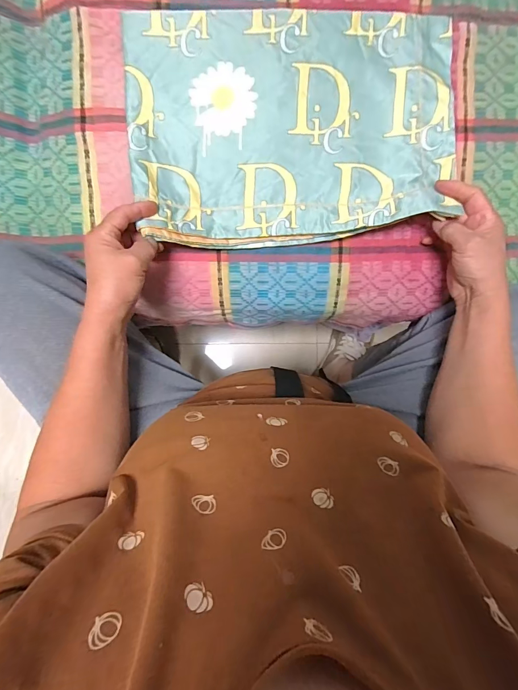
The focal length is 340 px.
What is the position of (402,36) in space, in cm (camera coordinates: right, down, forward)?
(18.2, -39.2, 45.6)

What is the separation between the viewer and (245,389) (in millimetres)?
388

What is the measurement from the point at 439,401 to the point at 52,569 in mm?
404

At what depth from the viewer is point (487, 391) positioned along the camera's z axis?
0.380 meters

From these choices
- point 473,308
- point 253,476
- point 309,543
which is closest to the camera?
point 309,543

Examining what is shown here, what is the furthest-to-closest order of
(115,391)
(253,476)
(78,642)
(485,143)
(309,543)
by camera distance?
(485,143) → (115,391) → (253,476) → (309,543) → (78,642)

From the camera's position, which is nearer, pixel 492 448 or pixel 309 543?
pixel 309 543

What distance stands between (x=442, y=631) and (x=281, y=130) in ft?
1.684

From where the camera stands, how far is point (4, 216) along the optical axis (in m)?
0.466

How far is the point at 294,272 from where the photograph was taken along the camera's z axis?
48.7 cm

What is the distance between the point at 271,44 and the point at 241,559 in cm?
56.7

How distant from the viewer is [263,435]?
273mm

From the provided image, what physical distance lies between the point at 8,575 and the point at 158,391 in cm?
27.6

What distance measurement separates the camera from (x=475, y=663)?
0.147 metres

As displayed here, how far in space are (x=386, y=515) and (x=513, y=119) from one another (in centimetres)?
56.1

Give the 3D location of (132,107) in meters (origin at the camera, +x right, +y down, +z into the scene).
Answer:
(-0.158, -0.295, 0.441)

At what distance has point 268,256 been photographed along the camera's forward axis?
0.485m

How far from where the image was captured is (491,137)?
1.573 ft

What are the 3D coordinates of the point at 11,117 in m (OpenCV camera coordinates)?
(-0.328, -0.300, 0.468)

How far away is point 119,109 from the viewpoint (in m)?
0.452

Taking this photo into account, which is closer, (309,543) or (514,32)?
(309,543)

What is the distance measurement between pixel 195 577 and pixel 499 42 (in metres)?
0.710

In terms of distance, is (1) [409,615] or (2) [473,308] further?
(2) [473,308]
